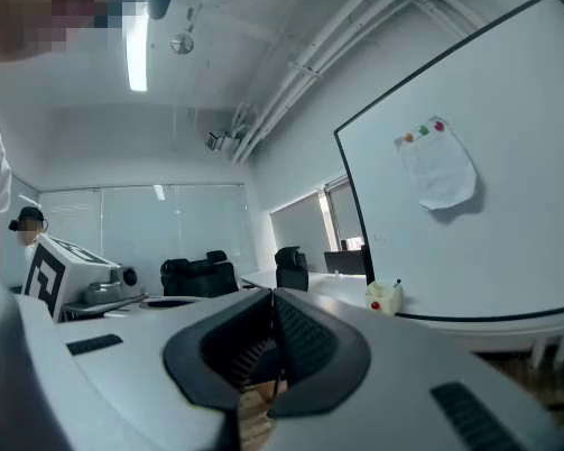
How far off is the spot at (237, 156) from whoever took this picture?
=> Estimated at 274.6 cm.
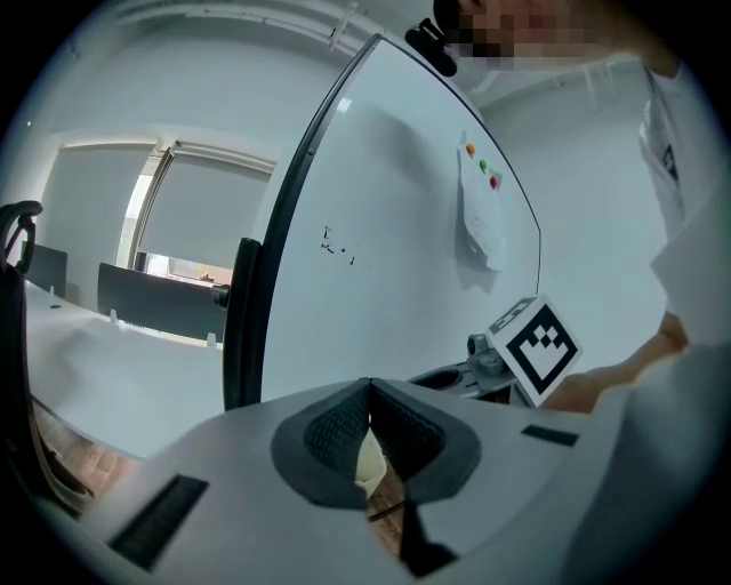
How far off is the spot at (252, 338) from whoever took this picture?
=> Estimated at 14.7 cm.
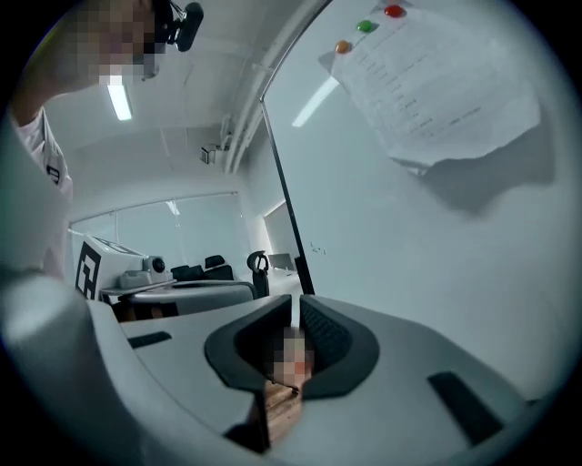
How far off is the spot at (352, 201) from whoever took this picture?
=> Estimated at 21.3 cm.
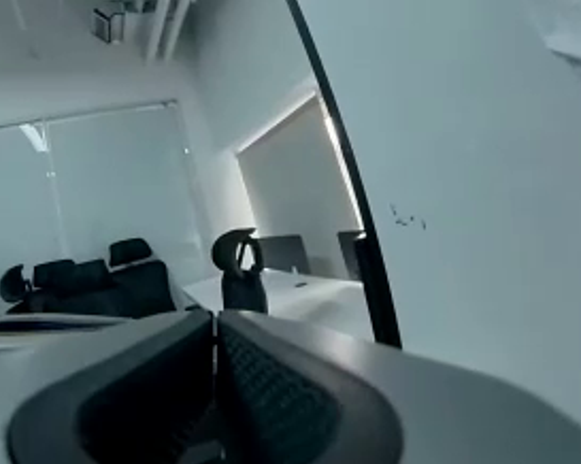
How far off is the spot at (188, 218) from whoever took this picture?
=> Estimated at 259.5 cm.
